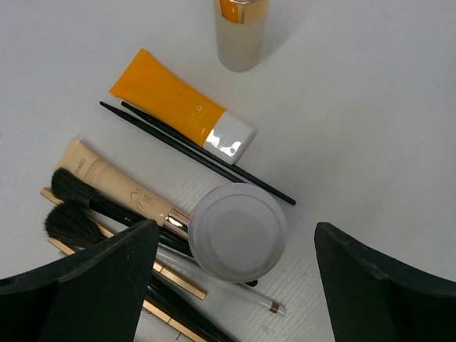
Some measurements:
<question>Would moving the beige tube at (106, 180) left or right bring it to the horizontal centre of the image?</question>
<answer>Right</answer>
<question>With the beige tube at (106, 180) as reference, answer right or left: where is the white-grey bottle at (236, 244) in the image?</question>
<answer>Right</answer>
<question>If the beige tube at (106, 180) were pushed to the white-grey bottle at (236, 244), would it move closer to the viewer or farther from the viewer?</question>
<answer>Closer</answer>
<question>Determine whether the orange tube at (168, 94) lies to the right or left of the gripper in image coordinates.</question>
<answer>Left</answer>
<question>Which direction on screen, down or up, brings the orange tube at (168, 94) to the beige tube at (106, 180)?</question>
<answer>Down</answer>
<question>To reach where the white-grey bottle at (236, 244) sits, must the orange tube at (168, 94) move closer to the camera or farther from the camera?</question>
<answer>Closer</answer>
